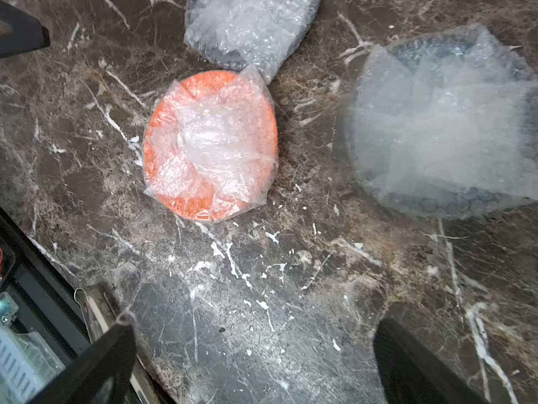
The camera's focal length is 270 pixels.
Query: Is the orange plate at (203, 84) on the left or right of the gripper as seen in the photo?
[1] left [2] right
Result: 1
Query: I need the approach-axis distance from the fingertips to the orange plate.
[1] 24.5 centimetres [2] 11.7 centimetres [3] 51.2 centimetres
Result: 1
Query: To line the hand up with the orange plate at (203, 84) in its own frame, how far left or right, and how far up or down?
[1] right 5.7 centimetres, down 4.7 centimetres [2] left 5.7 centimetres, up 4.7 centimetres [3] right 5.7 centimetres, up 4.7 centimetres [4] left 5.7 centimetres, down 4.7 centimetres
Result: 2
